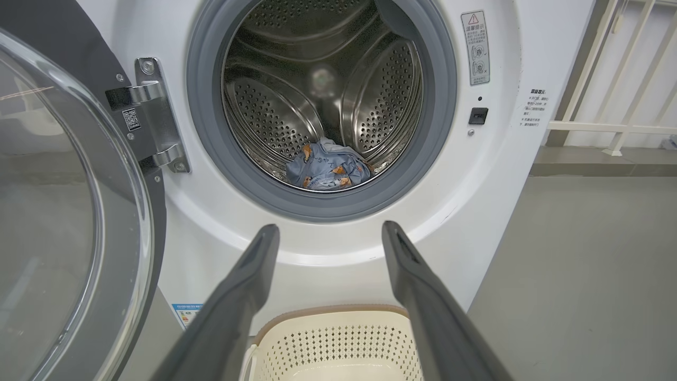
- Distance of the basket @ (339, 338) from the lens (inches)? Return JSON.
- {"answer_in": 19.1}
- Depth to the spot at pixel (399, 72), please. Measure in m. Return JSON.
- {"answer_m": 0.648}
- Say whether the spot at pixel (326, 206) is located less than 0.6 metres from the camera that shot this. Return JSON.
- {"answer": true}
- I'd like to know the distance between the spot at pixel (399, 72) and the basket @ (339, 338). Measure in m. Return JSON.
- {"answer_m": 0.611}
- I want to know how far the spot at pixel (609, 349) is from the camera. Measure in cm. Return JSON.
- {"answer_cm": 51.0}
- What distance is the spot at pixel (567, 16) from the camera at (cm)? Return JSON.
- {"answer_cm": 27.3}
